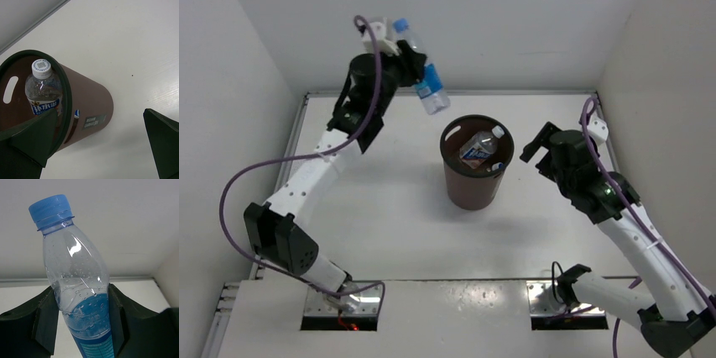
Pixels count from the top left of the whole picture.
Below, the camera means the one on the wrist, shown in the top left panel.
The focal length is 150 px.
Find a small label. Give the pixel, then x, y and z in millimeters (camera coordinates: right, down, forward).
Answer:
[94, 121], at (11, 68, 312)

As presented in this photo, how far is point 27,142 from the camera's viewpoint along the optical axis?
3.76 inches

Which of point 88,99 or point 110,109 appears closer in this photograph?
point 88,99

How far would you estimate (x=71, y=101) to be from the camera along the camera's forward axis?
21.9 centimetres

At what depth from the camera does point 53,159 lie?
513 millimetres

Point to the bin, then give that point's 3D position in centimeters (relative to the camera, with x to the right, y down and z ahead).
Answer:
(89, 108), at (0.0, 3.6, 27.6)

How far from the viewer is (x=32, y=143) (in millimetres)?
102

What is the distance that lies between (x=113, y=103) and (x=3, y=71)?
281mm

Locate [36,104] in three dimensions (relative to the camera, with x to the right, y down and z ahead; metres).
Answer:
(-0.096, 0.028, 0.274)

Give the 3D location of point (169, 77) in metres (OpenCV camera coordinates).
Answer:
(0.209, -0.031, 0.365)

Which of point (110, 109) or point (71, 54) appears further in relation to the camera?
point (71, 54)

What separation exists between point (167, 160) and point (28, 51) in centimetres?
25.7

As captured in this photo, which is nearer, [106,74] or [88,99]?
[88,99]

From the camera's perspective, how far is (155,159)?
0.115m

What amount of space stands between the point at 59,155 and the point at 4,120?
0.839ft

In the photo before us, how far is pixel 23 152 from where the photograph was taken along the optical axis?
0.090 meters

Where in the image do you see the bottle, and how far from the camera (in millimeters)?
(44,92), 263 millimeters

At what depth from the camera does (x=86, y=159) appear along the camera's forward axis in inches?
17.78

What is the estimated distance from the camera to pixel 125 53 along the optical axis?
43.2cm

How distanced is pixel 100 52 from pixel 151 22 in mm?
175
